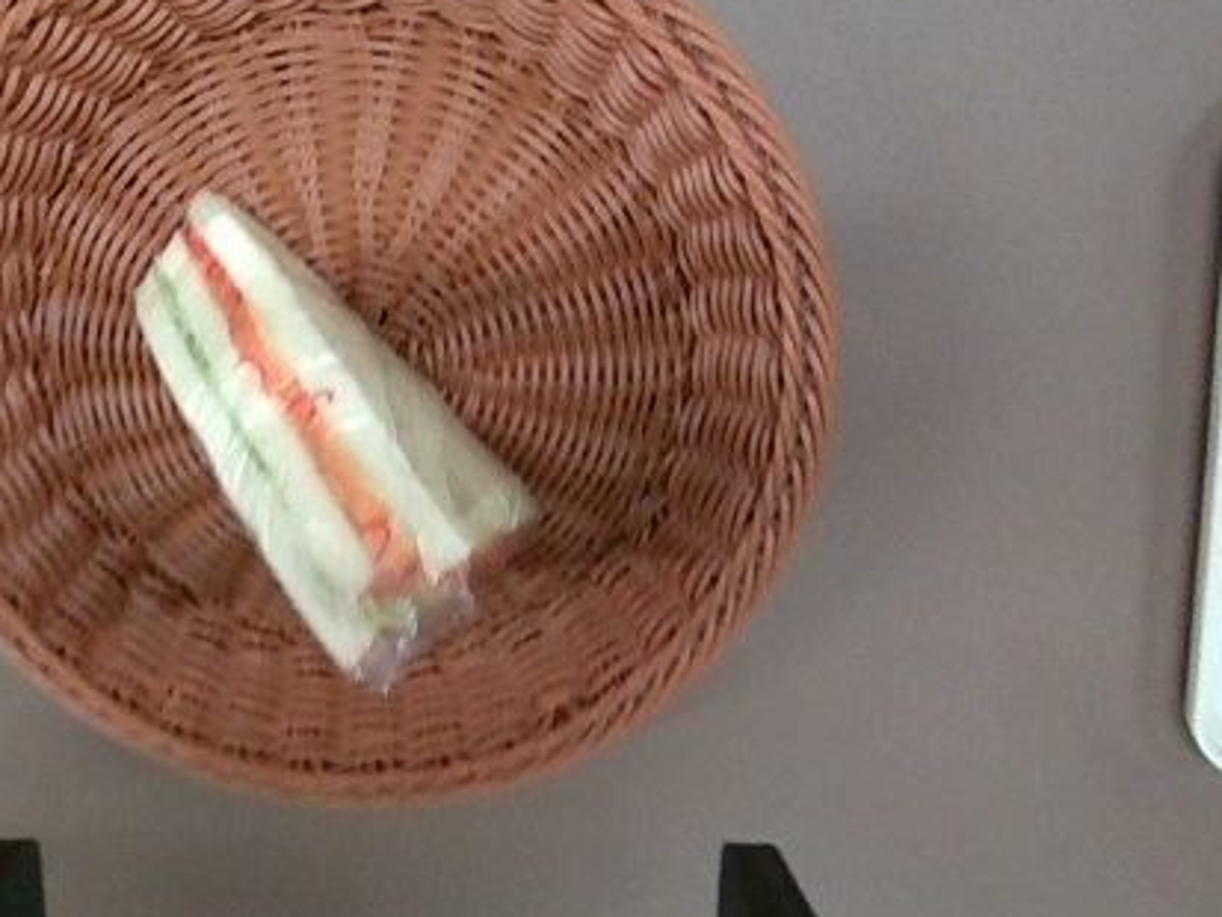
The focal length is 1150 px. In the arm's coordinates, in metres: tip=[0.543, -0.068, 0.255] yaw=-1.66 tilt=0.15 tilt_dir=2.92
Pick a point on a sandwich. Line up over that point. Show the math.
Sandwich: at (321, 433)
Where the gripper would land: (433, 537)
Error right in the picture: about -0.031 m
Error up in the picture: about 0.020 m
Picture right, in the arm's axes = (cos(yaw), sin(yaw)) = (cos(-1.66), sin(-1.66)) = (-0.089, -0.996)
Picture up, in the arm's axes = (-sin(yaw), cos(yaw)) = (0.996, -0.089)
Move = error right * picture right + error up * picture up = -0.031 * (-0.089, -0.996) + 0.020 * (0.996, -0.089) = (0.023, 0.029) m
Goal = tip + move = (0.543, -0.068) + (0.023, 0.029) = (0.566, -0.039) m
Distance to move = sqrt(0.023^2 + 0.029^2) = 0.037 m
Lined up to begin with (within 0.02 m)? 0.037 >= 0.02, so no
